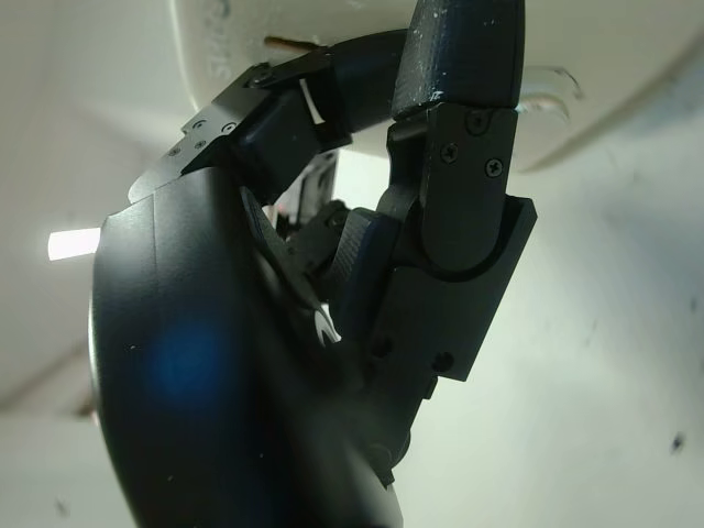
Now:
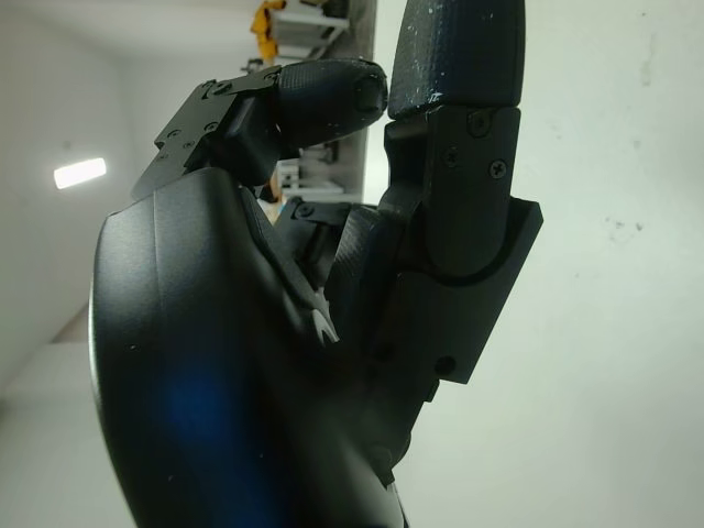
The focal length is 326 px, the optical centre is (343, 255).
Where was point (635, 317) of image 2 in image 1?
[428, 483]
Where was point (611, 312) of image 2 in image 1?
[416, 475]
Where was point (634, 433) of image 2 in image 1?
out of view
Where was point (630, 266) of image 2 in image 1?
[422, 431]
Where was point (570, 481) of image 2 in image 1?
out of view
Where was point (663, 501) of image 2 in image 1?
out of view
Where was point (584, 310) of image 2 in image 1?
[403, 469]
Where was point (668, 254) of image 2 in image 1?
[439, 425]
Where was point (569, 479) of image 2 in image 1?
out of view
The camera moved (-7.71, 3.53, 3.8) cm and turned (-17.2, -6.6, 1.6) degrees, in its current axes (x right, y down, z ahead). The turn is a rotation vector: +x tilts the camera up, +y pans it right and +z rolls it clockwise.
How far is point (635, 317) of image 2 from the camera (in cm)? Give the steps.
Match in image 1: (428, 483)
Lens distortion: small
Corrected for the turn = (428, 483) rotated by (17.2, 6.6, -1.6) degrees = (459, 362)
Shift in x = 459 - 635 = -176 px
Pixels from centre = 459 - 343 = 116 px
Depth = (focal length · move right - pixels from centre · move ahead) / shift = (326 · (-7.71) - 116 · 3.8) / (-176) = (-2513.46 - 440.8) / (-176) = -2954.26 / (-176) = 16.8 cm
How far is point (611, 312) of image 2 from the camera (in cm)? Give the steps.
Match in image 1: (416, 475)
Lens distortion: small
Corrected for the turn = (416, 475) rotated by (17.2, 6.6, -1.6) degrees = (448, 356)
Shift in x = 448 - 611 = -163 px
Pixels from centre = 448 - 343 = 105 px
Depth = (focal length · move right - pixels from centre · move ahead) / shift = (326 · (-7.71) - 105 · 3.8) / (-163) = (-2513.46 - 399) / (-163) = -2912.46 / (-163) = 17.9 cm
